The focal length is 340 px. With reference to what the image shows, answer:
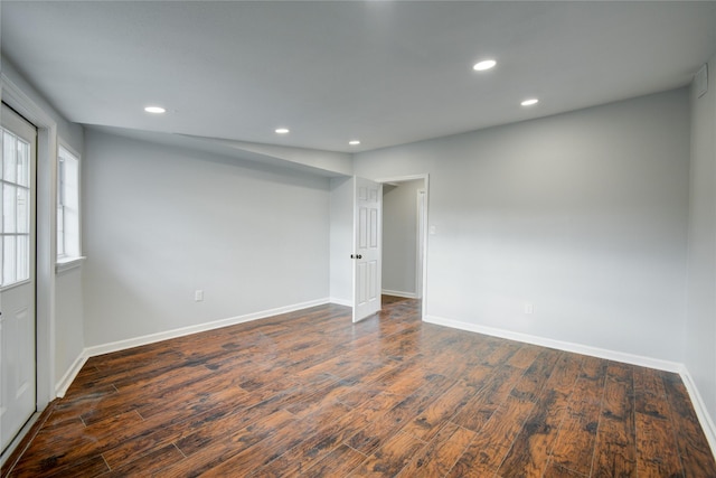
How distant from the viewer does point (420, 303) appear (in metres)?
5.80

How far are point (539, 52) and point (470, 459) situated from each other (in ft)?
8.25

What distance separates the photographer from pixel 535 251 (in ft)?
12.4

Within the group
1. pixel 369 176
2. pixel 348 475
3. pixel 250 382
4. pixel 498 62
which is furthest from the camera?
pixel 369 176

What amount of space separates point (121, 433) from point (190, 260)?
2.29m

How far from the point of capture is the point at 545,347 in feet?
12.0

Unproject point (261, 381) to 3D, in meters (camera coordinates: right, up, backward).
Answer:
(-0.83, -1.21, -2.86)

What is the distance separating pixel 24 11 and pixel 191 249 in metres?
2.90

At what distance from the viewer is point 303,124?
356 cm

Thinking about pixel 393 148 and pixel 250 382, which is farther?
pixel 393 148

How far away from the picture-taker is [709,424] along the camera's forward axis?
2.12m

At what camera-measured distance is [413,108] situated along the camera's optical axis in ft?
10.4

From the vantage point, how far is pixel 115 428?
85.7 inches

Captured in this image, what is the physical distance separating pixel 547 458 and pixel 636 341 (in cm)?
205

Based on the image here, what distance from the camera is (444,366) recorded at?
319 centimetres

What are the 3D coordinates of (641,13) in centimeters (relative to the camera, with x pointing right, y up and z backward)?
(151, 120, -179)

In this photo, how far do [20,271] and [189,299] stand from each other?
198 cm

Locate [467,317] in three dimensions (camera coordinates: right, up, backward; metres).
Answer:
(1.40, -1.00, -4.30)

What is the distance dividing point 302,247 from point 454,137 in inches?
111

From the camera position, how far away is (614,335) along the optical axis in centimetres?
331

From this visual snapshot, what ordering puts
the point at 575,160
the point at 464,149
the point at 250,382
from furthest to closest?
the point at 464,149
the point at 575,160
the point at 250,382

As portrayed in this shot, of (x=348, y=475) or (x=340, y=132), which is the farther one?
(x=340, y=132)

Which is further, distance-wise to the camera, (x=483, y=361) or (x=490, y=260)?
(x=490, y=260)
